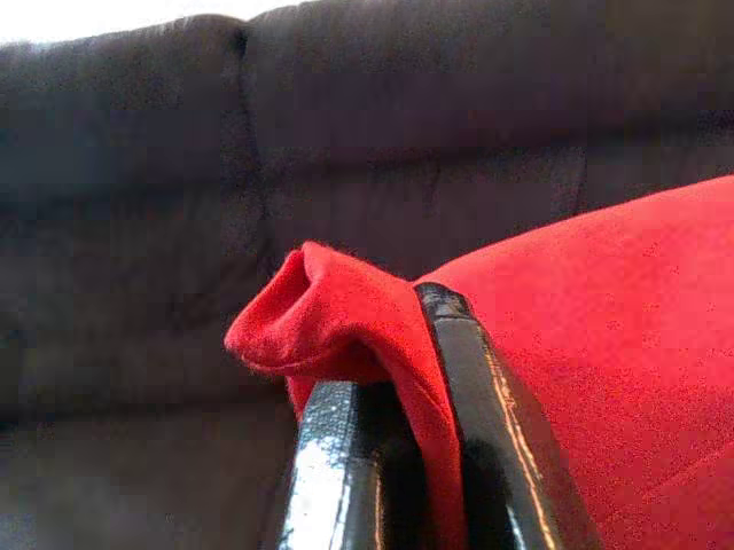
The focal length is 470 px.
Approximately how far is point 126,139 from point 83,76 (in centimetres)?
8.8

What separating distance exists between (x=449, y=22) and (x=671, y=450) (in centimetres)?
53.3

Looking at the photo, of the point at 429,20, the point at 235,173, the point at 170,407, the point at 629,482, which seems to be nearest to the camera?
the point at 629,482

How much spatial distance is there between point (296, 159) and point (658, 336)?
54.8cm

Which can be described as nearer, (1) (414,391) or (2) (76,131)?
(1) (414,391)

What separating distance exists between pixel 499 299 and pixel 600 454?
0.04 m

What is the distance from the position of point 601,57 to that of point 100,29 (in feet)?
2.02

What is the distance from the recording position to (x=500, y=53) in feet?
1.69

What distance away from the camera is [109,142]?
595 millimetres

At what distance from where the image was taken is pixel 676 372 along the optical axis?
0.09 m

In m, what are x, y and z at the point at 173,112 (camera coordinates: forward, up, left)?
(0.583, 0.202, 0.247)

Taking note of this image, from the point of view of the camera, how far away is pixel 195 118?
1.923ft

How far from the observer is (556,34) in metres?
0.51

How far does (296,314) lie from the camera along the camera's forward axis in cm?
6.0

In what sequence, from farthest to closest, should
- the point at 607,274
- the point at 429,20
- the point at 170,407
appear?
the point at 170,407 → the point at 429,20 → the point at 607,274

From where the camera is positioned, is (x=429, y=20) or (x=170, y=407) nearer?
(x=429, y=20)

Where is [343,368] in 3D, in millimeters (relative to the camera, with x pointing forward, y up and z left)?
(60, -12, 4)

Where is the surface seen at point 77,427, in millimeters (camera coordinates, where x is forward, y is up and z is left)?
(790, -262, 500)

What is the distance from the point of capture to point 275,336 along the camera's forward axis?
0.202 feet

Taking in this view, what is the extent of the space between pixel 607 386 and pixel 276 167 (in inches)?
22.34

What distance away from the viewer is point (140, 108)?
1.904 feet

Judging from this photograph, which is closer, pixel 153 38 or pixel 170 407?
pixel 153 38

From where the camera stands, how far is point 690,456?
8.6cm
